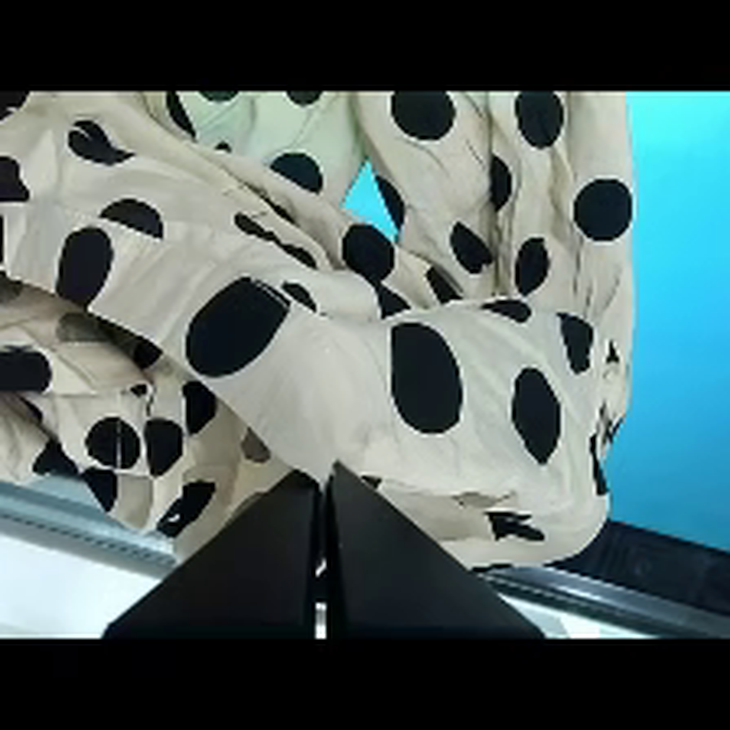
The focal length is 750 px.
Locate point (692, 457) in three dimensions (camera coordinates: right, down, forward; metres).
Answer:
(0.192, 0.027, 0.382)

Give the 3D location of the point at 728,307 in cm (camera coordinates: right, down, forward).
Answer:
(19.4, -4.6, 35.4)

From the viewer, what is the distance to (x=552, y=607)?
1.386 ft

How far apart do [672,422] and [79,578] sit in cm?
34.7

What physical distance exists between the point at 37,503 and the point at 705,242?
0.386 meters

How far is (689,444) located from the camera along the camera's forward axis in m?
0.380

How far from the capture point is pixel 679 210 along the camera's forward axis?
1.122ft

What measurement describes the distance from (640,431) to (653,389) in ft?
0.076

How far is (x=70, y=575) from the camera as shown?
0.456 meters

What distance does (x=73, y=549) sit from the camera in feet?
1.484

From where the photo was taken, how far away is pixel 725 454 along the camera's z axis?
1.243ft

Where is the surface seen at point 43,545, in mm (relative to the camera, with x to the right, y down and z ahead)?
(-165, 85, 454)

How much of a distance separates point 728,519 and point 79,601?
37.2cm

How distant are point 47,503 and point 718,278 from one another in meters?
0.382

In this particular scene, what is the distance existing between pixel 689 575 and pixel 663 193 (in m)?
0.205

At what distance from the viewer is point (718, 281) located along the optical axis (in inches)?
13.80

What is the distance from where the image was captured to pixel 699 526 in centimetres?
39.4

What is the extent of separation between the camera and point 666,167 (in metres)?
0.336
